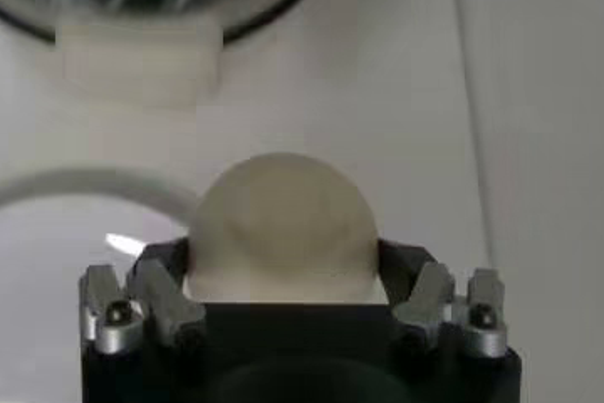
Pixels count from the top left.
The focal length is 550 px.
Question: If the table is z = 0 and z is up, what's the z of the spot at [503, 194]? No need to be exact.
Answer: 0 cm.

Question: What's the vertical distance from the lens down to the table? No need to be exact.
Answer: 47 cm.

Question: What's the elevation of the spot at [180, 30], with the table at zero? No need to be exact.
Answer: 20 cm.

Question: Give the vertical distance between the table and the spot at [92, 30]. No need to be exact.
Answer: 20 cm.

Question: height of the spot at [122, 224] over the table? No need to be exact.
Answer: 2 cm.

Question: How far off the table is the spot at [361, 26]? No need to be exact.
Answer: 0 cm.

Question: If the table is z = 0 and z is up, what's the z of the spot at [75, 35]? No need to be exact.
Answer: 20 cm.

